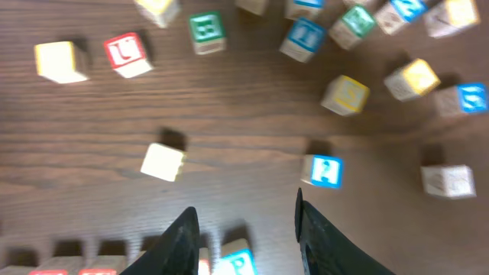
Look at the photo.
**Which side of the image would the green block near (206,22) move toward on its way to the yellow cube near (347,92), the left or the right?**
right

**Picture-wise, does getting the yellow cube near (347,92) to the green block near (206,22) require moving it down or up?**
up

